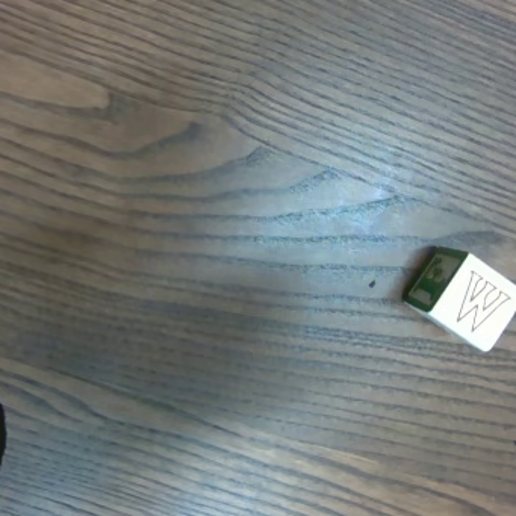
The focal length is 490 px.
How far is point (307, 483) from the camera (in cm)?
22.6
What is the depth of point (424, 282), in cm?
21.3
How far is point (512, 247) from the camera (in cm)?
22.8
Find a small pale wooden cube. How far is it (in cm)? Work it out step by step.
Position in the image: (462, 295)
Edges: (423, 269), (508, 324)
Size in the image = sqrt((508 - 423)**2 + (324 - 269)**2) = 101 px
True size ~ 4.0 cm
Depth = focal length * true size / size in the image = 490 * 4.0 / 101 = 19.4 cm
